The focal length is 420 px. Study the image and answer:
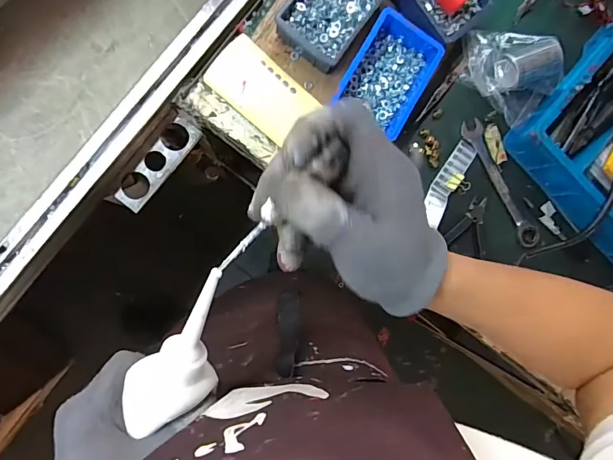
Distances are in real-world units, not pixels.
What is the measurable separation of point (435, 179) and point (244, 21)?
0.340m

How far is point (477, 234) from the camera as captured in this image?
60.2cm

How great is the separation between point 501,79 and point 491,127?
0.214 feet

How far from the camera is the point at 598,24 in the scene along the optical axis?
624 millimetres

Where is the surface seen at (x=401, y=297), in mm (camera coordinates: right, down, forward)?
(52, 37, 232)

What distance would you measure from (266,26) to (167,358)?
45.4 cm

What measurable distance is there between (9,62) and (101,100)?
11.4cm

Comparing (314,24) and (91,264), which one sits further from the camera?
(91,264)

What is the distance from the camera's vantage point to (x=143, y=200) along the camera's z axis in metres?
0.607

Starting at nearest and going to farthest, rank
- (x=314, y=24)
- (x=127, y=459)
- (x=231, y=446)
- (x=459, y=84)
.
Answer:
(x=231, y=446) → (x=127, y=459) → (x=314, y=24) → (x=459, y=84)

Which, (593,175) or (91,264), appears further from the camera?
(91,264)

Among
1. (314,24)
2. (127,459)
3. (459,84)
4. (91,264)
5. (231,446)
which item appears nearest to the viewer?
(231,446)

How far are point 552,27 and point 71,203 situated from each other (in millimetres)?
730

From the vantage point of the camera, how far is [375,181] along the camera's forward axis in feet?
0.692

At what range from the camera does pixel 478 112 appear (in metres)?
0.606

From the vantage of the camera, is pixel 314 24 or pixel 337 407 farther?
pixel 314 24

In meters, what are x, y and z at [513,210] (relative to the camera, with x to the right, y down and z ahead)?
(0.309, -0.029, 0.621)

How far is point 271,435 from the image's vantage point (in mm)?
217

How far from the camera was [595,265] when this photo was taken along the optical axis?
0.623 metres

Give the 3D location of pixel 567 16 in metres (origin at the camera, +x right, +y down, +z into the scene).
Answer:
(0.394, -0.322, 0.628)

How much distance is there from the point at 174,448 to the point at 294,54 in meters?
0.493

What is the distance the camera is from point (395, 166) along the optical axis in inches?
8.41

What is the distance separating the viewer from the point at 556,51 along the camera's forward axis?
1.884 feet
